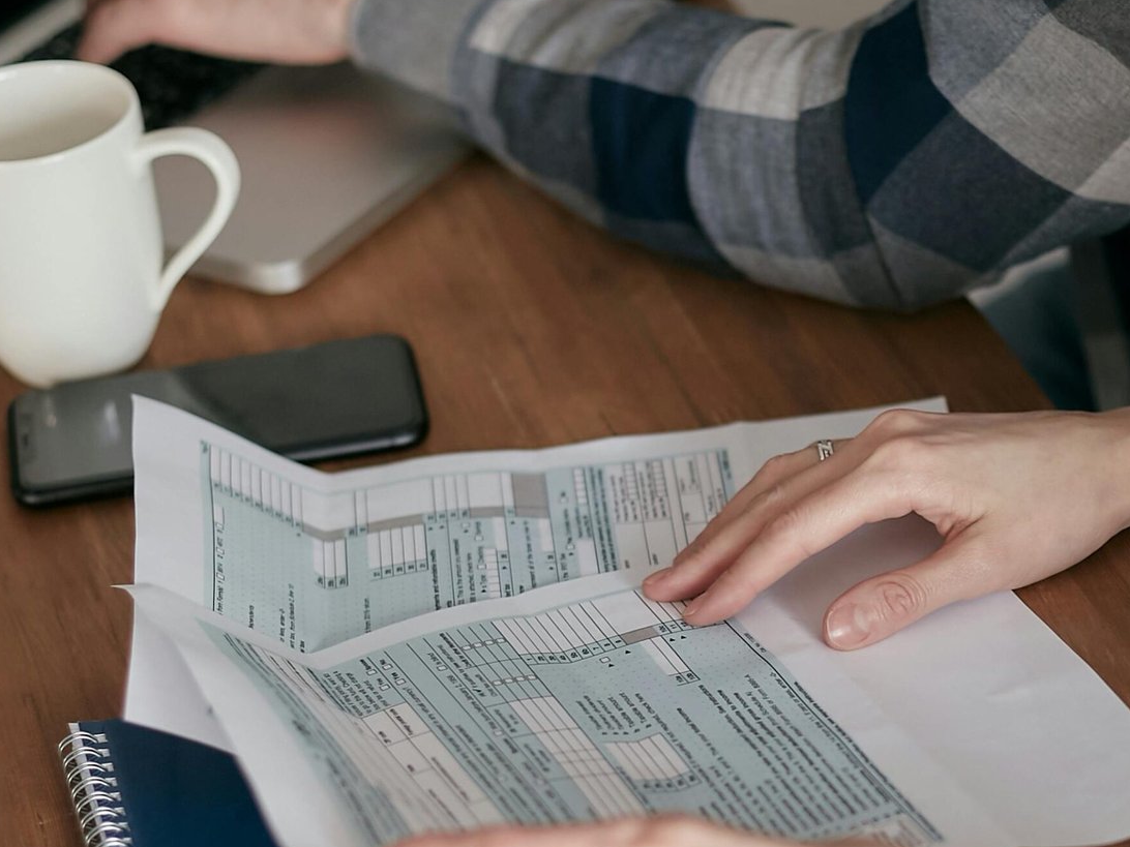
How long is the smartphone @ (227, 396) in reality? 139 mm.
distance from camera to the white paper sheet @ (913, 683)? 798 mm.
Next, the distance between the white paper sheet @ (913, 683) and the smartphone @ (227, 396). 267 mm.
